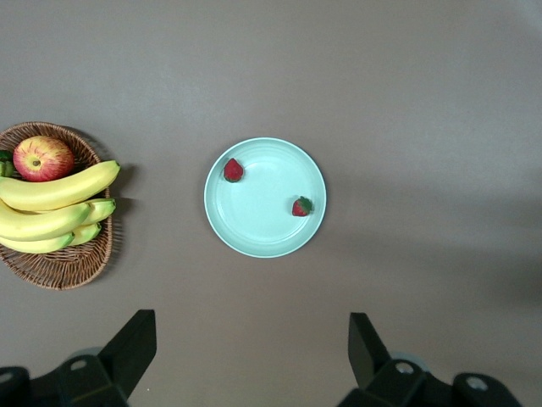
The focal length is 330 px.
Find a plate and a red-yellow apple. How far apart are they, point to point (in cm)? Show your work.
Plate: at (249, 211), depth: about 55.6 cm
Red-yellow apple: at (42, 157), depth: about 47.9 cm
Difference across the image: about 31.0 cm
Depth difference = 55.6 - 47.9 = 7.7 cm
Total distance = sqrt(difference across the image^2 + depth difference^2) = sqrt(31.0^2 + 7.7^2) = 31.9 cm
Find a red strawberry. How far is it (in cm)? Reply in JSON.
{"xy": [234, 171], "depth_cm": 52.2}
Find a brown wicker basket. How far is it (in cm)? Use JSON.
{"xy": [70, 267], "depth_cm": 57.5}
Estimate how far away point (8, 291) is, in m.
0.598
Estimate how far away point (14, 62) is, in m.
0.520
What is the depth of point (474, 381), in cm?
9.6
